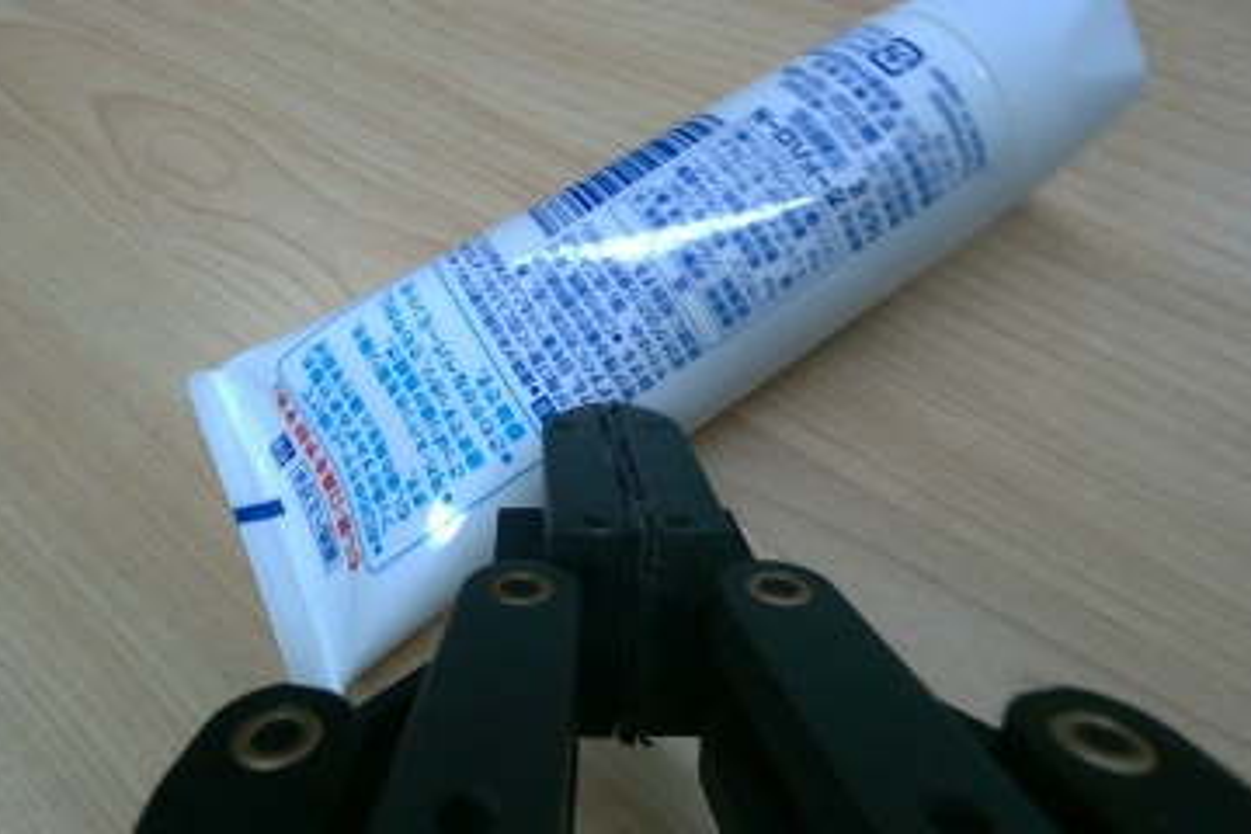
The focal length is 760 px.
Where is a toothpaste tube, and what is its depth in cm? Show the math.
Position in the image: (641, 331)
Edge pixels: (244, 544), (1142, 71)
Size in pixels = sqrt((1142 - 244)^2 + (544 - 71)^2) = 1015 px
Physical size ≈ 16.2 cm
Depth = focal length * physical size / size in pixels = 760 * 16.2 / 1015 = 12.1 cm
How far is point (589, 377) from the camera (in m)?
0.108
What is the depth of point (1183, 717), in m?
0.104
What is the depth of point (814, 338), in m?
0.124
